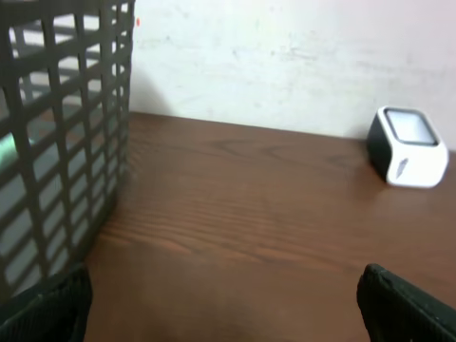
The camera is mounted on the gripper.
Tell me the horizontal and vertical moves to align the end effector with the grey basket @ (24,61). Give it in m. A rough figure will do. left by 0.09 meters, up by 0.06 meters
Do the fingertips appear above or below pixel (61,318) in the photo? above
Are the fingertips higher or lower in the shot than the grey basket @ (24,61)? lower
